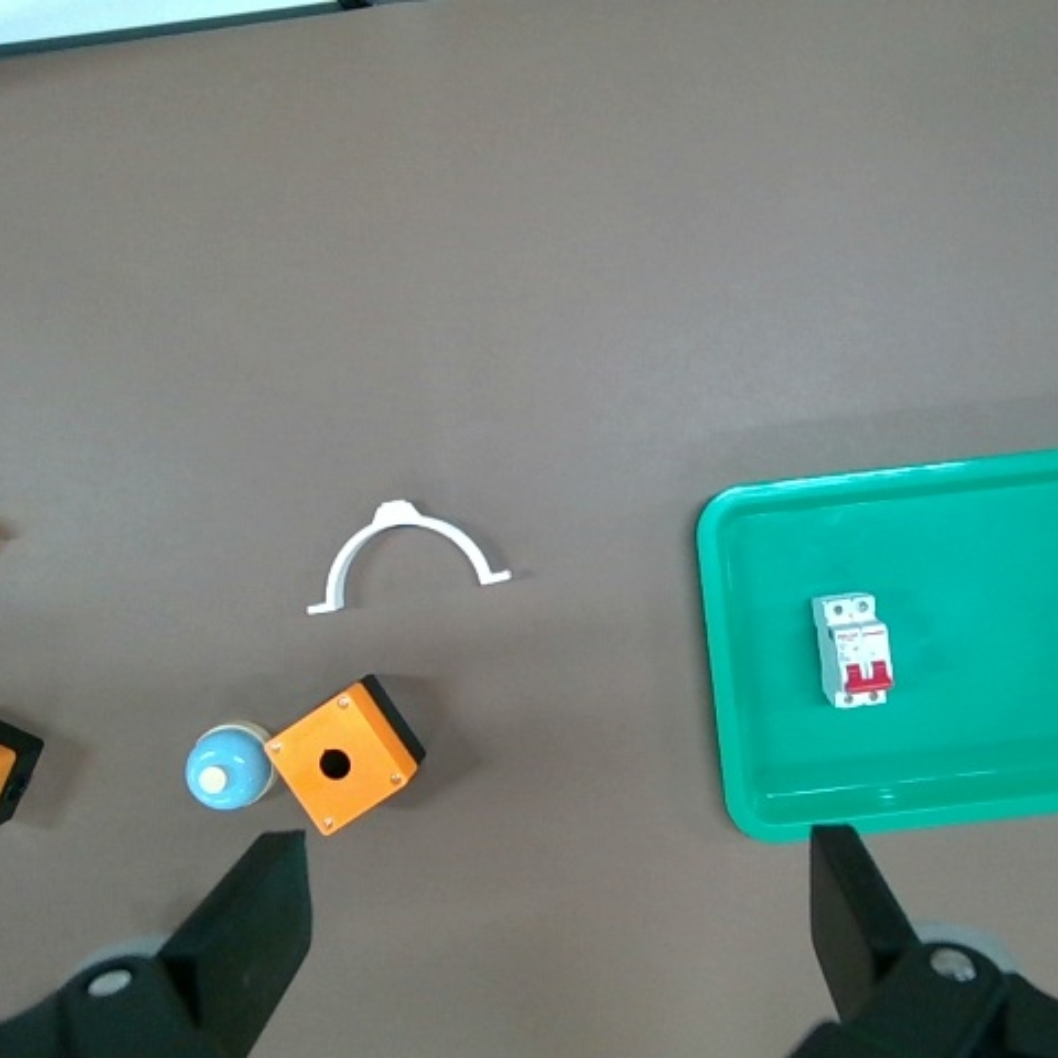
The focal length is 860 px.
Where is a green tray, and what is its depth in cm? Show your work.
Position in the image: (1010, 571)
Endpoints: (921, 467), (961, 822)
Span in pixels = √((961 − 921)² + (822 − 467)²) = 357 px
Actual span ≈ 26.1 cm
Distance from the camera = focal length × actual span ÷ span in pixels = 860 × 26.1 ÷ 357 = 62.9 cm
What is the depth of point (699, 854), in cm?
65.0
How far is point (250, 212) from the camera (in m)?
0.63
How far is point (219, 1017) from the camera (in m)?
0.12
